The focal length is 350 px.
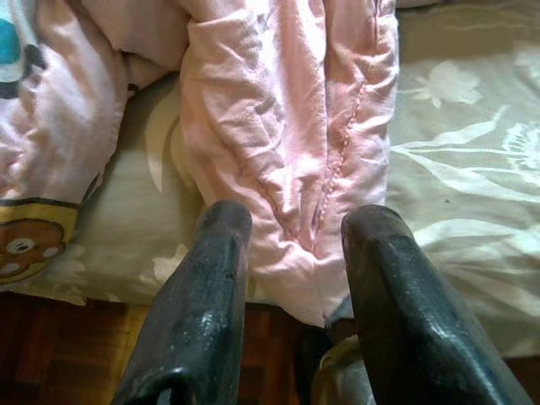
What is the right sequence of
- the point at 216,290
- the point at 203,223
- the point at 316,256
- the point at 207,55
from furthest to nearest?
the point at 316,256 > the point at 207,55 > the point at 203,223 > the point at 216,290

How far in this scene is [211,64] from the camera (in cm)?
19.4

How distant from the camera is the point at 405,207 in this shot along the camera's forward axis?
10.08 inches

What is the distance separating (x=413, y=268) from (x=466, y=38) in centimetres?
31.6

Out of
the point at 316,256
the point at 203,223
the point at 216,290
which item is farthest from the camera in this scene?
the point at 316,256

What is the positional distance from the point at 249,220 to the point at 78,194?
17.4 centimetres

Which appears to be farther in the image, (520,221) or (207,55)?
(520,221)

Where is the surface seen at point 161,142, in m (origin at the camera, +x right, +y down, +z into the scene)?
(-0.078, -0.041, 0.237)

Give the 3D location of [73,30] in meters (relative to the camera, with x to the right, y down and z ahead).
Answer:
(-0.117, -0.099, 0.197)

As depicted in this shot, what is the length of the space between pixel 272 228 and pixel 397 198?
0.105 metres

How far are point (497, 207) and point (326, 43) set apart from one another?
0.177 metres

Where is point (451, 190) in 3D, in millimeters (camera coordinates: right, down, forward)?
(137, -8, 260)

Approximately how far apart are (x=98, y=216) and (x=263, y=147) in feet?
0.424

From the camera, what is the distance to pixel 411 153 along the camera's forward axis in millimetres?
267

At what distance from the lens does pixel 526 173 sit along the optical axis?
265 millimetres

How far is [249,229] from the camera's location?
95mm

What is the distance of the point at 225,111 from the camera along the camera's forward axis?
0.201 meters

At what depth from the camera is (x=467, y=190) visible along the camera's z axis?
0.854 feet

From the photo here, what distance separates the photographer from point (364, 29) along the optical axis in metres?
0.218

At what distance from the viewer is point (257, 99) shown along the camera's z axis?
0.209m

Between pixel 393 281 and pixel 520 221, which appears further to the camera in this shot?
pixel 520 221

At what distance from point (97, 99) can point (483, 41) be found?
1.048 ft
